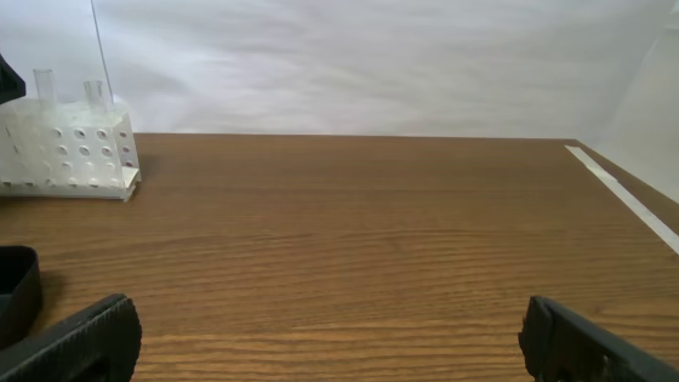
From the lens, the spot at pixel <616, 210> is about 0.515 m away.
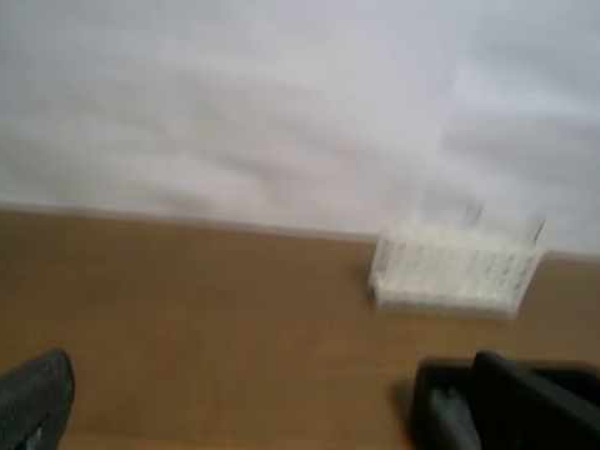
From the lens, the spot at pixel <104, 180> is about 0.588 m away.
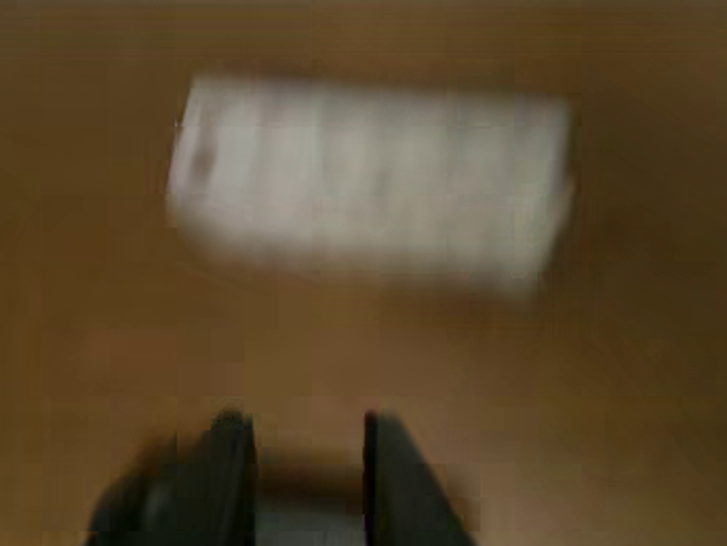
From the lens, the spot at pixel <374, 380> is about 0.364 m away.
